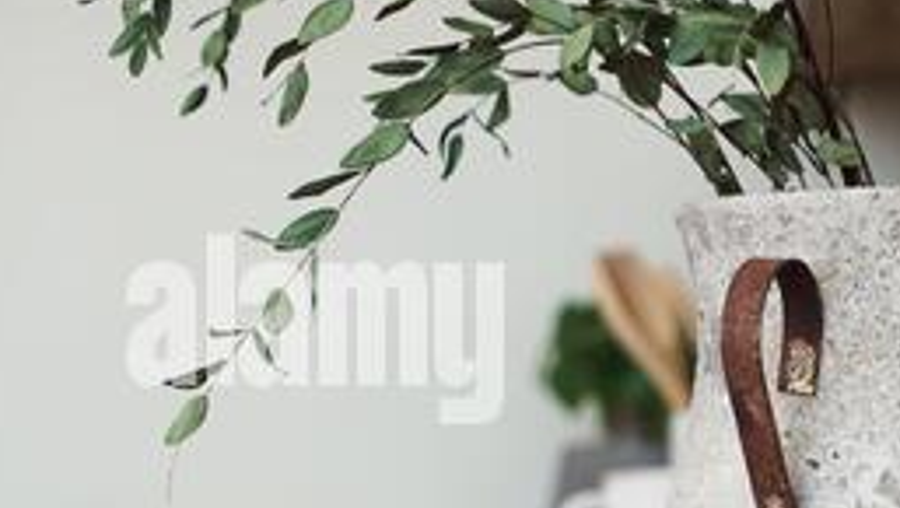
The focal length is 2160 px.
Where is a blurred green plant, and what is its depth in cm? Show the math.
Pixel: (600, 376)
Opposite edges: (555, 324), (656, 439)
Size in the image = sqrt((656 - 555)**2 + (439 - 324)**2) = 153 px
Real size ~ 13.2 cm
Depth = focal length * real size / size in the image = 2160 * 13.2 / 153 = 186.4 cm
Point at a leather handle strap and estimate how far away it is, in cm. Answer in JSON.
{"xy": [758, 390], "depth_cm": 89.8}
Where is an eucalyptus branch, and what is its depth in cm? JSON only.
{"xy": [803, 33], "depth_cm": 93.4}
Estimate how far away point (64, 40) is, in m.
2.086
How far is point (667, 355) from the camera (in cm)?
168.7
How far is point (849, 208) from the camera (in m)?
0.919
